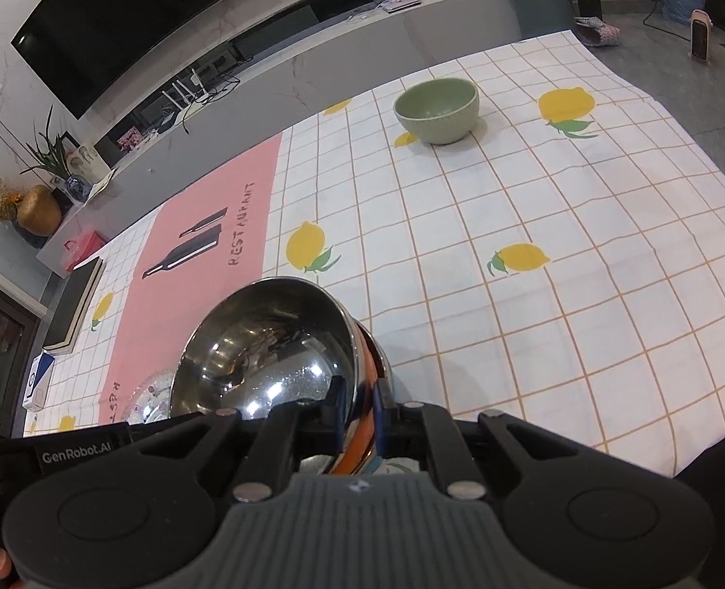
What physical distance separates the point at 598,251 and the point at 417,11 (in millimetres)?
1452

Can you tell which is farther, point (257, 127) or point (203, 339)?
point (257, 127)

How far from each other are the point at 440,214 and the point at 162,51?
1.84 m

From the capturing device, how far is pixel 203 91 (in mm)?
1482

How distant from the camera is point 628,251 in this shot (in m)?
0.25

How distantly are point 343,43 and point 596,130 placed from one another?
4.332 ft

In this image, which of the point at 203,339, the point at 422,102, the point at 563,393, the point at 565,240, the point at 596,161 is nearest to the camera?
the point at 203,339

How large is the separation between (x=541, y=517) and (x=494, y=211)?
0.32 meters

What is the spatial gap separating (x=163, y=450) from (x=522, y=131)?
0.44 m

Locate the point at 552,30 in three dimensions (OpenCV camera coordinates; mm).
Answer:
(761, -1060, 1025)

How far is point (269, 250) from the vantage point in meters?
0.43

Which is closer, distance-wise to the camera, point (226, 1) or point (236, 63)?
point (226, 1)

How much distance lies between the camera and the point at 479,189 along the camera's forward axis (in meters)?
0.35

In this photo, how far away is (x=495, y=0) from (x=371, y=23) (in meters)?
0.56

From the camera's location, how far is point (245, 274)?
0.42m

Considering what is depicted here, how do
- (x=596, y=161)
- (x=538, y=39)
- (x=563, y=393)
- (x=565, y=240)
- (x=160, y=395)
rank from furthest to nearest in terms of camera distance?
(x=538, y=39) > (x=160, y=395) > (x=596, y=161) > (x=565, y=240) > (x=563, y=393)

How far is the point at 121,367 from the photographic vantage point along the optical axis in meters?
0.44

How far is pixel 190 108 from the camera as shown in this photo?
4.822ft

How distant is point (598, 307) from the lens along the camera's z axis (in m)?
0.24

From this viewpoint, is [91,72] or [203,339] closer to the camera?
[203,339]

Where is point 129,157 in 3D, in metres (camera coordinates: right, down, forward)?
(-1.306, -0.776, 1.636)

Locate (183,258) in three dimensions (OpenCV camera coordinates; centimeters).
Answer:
(-27.4, -5.6, 50.9)

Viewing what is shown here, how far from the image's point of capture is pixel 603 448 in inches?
7.38
